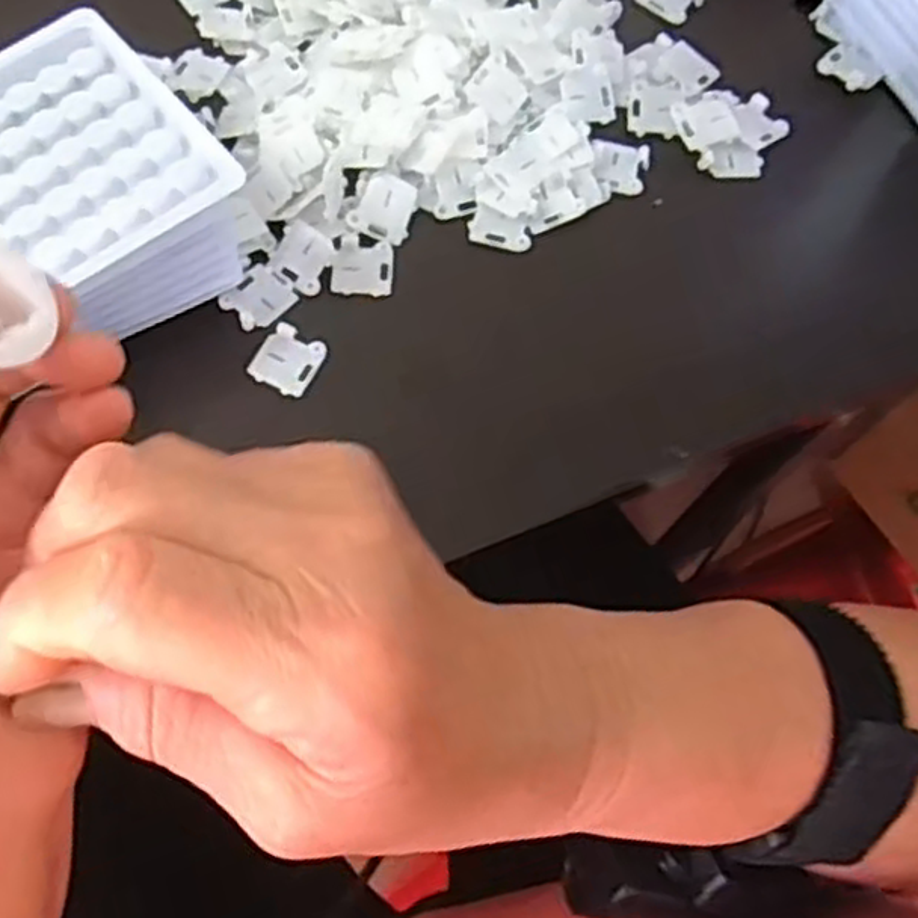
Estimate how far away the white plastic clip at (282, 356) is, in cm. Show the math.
Edge pixels: (291, 325), (258, 382)
Real size ≈ 2.2 cm
Size in the image = √((291 − 258)² + (382 − 325)²) = 66 px
Focal length ≈ 980 px
Depth = focal length × real size ÷ size in the image = 980 × 2.2 ÷ 66 = 32.7 cm
